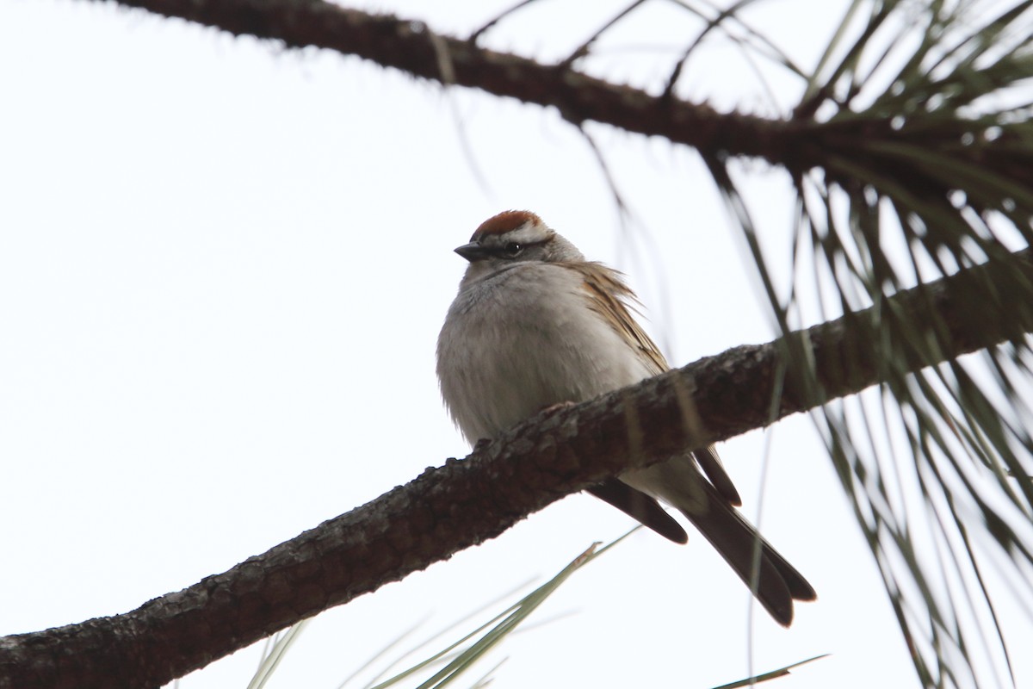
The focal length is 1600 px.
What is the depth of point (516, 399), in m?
0.382
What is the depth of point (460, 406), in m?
0.392
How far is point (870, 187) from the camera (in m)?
0.218
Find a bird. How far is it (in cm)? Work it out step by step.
Pixel: (583, 356)
Endpoints: (459, 248), (790, 620)
Apparent span = √((790 − 459)² + (620 − 248)²) = 498 px
Physical span ≈ 12.3 cm
Distance = focal length × physical span ÷ apparent span = 1600 × 12.3 ÷ 498 = 39.5 cm
